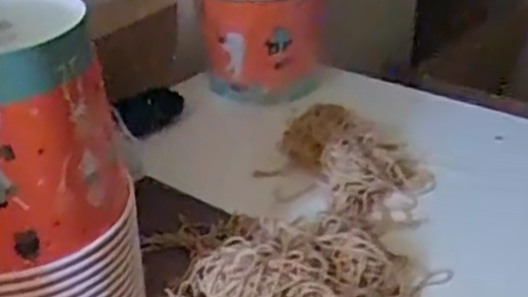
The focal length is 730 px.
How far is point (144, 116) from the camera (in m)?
0.809
